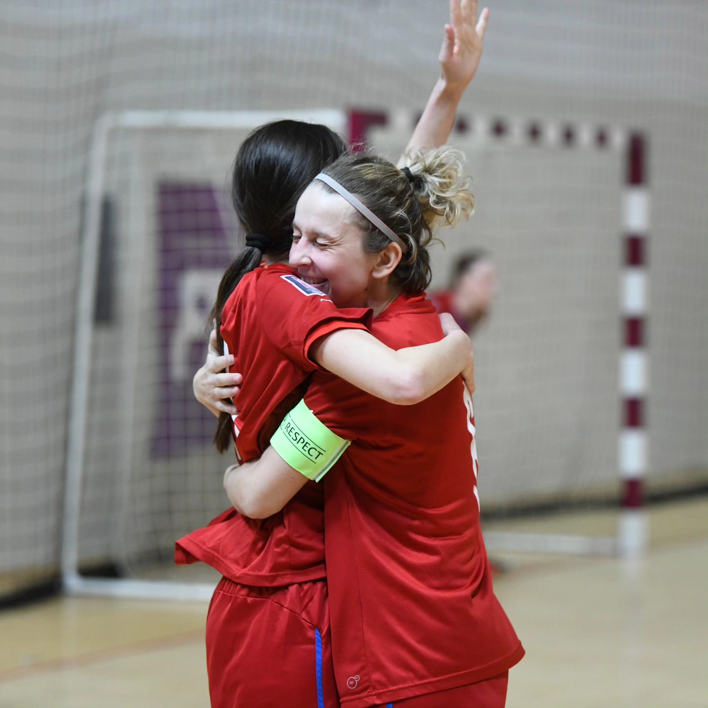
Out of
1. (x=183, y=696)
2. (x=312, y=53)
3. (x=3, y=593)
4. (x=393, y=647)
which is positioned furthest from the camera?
(x=312, y=53)

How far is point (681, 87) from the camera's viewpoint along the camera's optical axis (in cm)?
1390

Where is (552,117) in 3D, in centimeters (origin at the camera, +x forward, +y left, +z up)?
(1309, -122, 145)

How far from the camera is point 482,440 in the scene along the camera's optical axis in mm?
12344

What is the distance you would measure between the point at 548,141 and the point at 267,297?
7.46 metres

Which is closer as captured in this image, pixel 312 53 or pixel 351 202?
pixel 351 202

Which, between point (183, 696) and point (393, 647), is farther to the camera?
point (183, 696)

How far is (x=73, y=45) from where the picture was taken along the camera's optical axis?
9.62 m

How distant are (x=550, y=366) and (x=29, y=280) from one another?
4580 millimetres

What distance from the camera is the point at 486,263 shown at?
10.2 metres

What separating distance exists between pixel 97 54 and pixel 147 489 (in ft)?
6.60

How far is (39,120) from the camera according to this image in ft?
30.7

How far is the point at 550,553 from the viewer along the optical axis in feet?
36.4

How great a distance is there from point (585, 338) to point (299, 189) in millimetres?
10080

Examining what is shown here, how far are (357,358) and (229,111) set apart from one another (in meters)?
7.88

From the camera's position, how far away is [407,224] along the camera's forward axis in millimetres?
3187

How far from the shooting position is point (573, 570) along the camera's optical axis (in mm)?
10250

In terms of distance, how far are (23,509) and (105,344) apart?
0.98 meters

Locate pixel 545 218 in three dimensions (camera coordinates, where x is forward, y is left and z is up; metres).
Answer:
(12.66, -1.14, 0.81)

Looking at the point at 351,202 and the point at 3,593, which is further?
the point at 3,593

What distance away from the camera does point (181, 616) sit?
8.49 meters

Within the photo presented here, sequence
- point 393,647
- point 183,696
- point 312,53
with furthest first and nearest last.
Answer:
1. point 312,53
2. point 183,696
3. point 393,647

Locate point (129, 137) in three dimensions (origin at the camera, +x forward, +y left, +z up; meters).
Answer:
(9.94, 1.05, 1.01)
